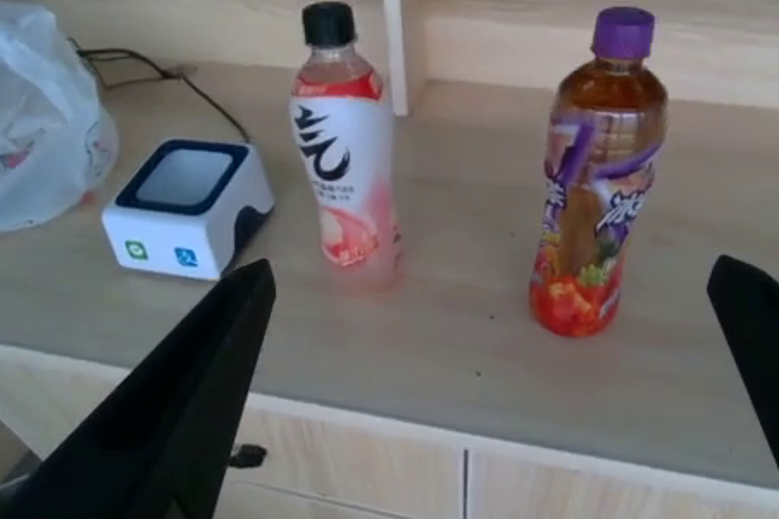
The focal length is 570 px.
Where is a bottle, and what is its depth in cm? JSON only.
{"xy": [607, 119], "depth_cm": 29.0}
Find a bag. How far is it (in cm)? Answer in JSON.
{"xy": [11, 128], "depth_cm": 65.9}
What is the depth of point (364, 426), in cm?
38.0
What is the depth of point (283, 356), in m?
0.417
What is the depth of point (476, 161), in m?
0.596
